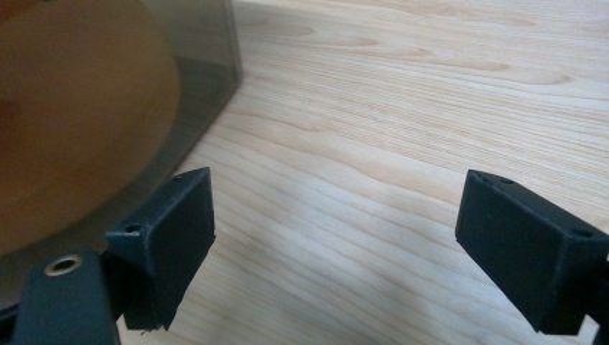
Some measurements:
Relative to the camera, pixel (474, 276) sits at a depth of 5 inches.
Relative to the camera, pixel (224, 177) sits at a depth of 6 inches.
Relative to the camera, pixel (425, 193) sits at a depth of 6 inches.
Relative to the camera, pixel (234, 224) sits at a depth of 6 inches.
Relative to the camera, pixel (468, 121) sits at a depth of 7 inches.
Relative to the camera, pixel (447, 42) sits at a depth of 8 inches.
